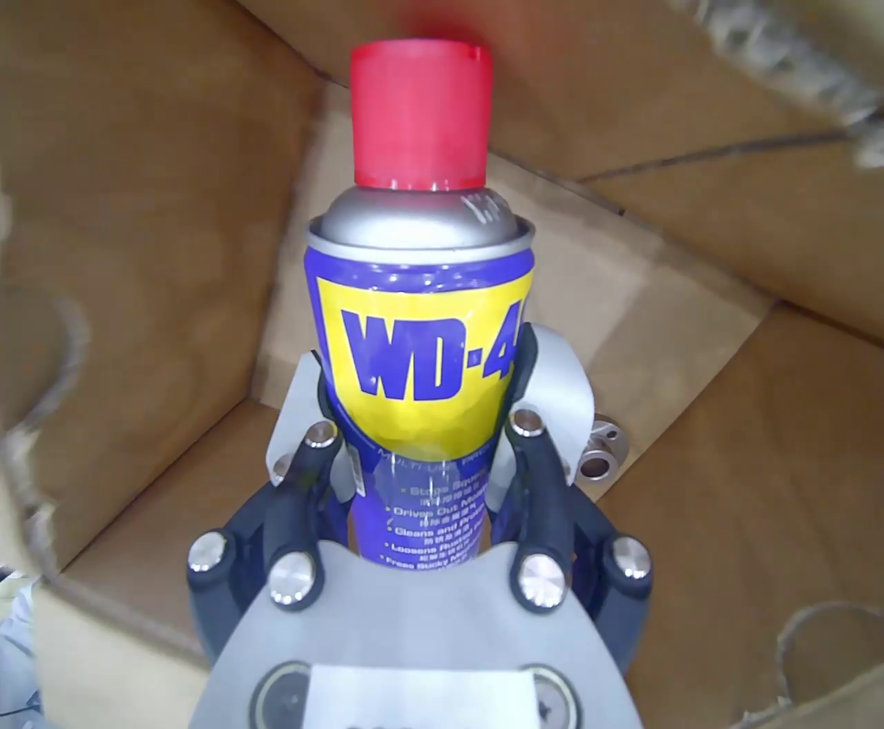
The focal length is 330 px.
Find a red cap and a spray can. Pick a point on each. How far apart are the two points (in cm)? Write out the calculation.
Red cap: pixel (422, 97), depth ≈ 6.5 cm
Spray can: pixel (418, 264), depth ≈ 6.9 cm
Gap in the image plane ≈ 3.4 cm
Depth gap = 6.9 − 6.5 = 0.4 cm
Straight-line distance = √(gap in the image plane² + depth gap²) = √(3.4² + 0.4²) = 3.4 cm
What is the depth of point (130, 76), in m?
0.077
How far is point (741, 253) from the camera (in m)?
0.135
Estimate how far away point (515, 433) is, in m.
0.082
